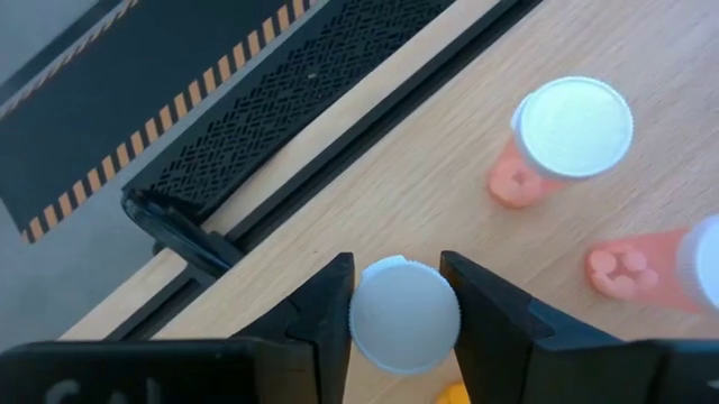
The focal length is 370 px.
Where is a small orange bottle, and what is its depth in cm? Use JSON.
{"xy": [573, 122], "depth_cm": 8.9}
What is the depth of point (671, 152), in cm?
14.1
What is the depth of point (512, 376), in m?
0.063
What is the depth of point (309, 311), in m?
0.069
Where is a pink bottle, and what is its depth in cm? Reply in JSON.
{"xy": [655, 268], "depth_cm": 11.2}
